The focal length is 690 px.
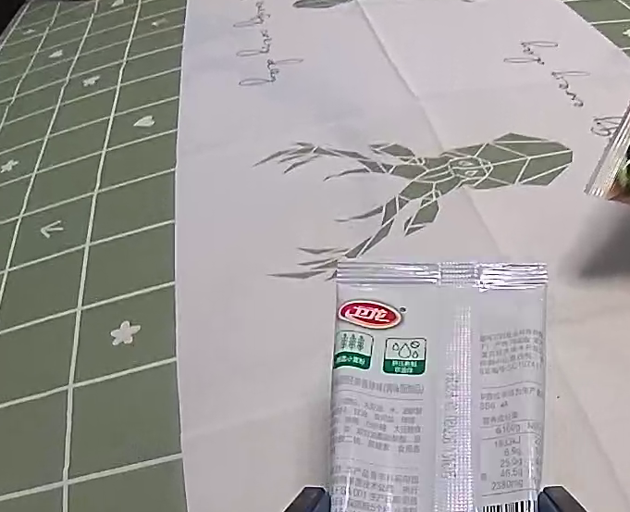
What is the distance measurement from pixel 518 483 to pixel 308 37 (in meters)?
0.404

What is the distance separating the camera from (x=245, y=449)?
0.234 meters

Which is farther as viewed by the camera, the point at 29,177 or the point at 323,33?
the point at 323,33

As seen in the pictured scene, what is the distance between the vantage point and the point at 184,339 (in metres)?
0.280

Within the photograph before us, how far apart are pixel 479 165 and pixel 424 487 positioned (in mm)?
218

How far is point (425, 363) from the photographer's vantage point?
169 mm

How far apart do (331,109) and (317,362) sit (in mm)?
187

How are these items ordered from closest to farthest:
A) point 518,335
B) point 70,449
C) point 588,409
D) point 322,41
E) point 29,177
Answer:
1. point 518,335
2. point 588,409
3. point 70,449
4. point 29,177
5. point 322,41

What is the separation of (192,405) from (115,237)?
123mm

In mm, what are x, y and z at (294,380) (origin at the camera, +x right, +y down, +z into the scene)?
(-8, 46, 253)

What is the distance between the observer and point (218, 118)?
16.37 inches

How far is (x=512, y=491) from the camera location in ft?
0.471

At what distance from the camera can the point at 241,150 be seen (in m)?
0.380

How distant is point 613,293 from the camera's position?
0.257 metres

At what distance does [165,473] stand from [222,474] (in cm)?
2.2

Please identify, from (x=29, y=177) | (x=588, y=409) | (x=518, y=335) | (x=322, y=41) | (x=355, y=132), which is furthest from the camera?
(x=322, y=41)

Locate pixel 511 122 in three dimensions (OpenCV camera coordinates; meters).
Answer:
(0.104, -0.074, 0.361)

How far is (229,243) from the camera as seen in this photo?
1.055ft

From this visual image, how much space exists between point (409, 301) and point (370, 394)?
29 mm

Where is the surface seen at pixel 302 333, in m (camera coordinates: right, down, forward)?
(-0.005, 0.030, 0.271)

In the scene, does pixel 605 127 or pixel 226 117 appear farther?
pixel 226 117

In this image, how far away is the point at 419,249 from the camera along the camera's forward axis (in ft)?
0.968

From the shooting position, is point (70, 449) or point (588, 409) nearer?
point (588, 409)
